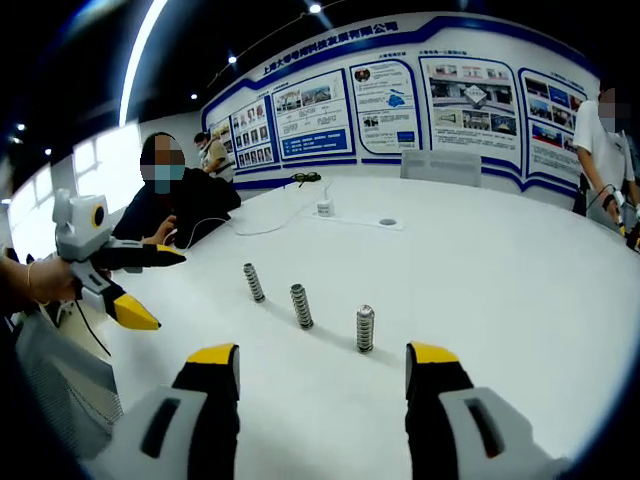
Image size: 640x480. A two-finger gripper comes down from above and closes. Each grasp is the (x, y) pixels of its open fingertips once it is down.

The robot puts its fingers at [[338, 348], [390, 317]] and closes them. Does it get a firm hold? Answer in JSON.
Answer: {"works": true}

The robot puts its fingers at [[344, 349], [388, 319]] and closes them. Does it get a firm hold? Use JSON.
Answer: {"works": true}

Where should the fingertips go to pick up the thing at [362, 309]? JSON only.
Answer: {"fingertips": [[346, 332], [385, 332]]}

